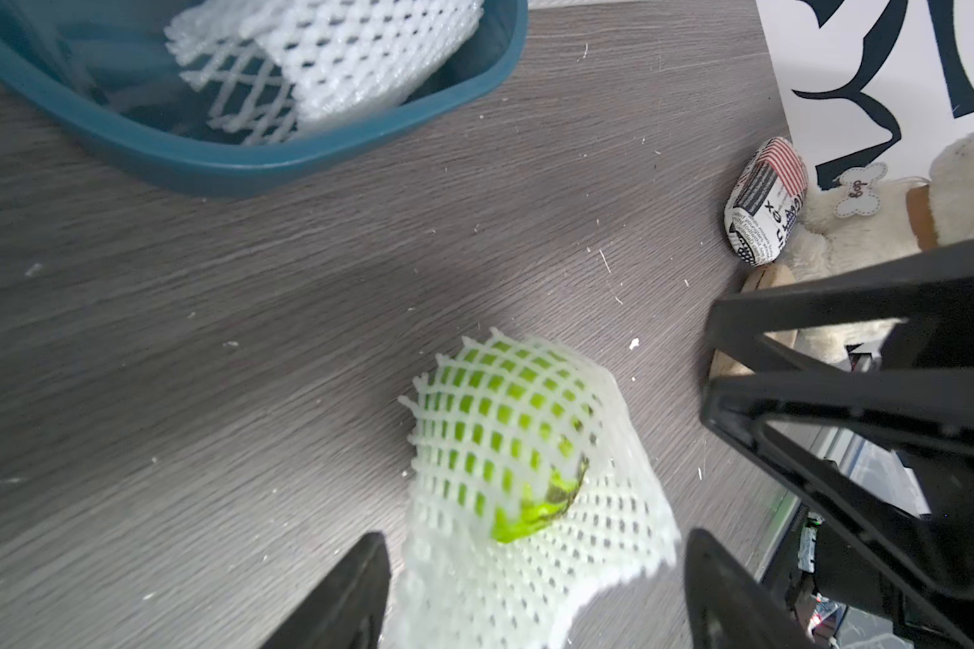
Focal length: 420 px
the dark blue bin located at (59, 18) fingertip range (mm) ... 202
